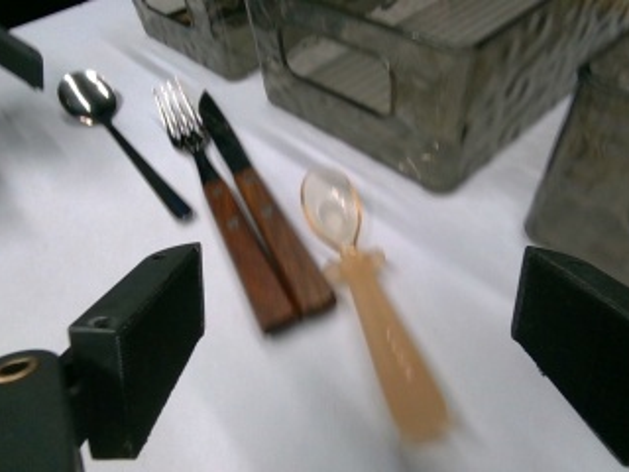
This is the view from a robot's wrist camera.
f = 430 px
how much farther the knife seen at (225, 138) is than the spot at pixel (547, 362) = 0.17 m
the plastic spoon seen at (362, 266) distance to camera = 0.18 m
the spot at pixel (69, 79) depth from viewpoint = 0.30 m
